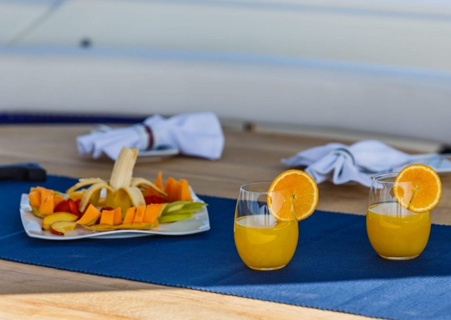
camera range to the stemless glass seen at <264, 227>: 1.235 m
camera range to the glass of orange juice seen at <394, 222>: 1.272 m
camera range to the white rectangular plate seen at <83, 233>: 1.392 m
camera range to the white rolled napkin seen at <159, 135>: 1.968 m
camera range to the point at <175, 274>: 1.256 m
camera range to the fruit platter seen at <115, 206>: 1.473 m
